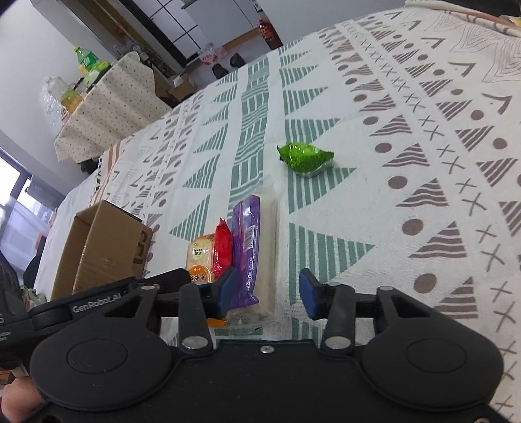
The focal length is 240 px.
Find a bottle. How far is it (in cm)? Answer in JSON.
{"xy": [87, 59], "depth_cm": 71.1}
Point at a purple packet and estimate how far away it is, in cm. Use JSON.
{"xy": [246, 212], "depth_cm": 22.4}
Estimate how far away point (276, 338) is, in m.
0.180
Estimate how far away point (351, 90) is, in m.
0.286
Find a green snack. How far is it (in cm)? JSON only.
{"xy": [304, 159], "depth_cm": 23.0}
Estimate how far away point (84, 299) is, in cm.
11.1
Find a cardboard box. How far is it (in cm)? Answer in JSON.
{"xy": [107, 244], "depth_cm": 26.7}
